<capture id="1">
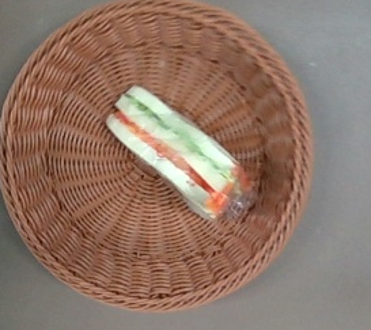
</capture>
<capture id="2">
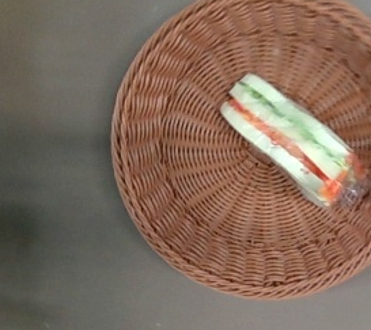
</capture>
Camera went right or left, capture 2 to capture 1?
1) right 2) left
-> 1)
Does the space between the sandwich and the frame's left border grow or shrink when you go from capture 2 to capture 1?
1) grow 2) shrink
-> 2)
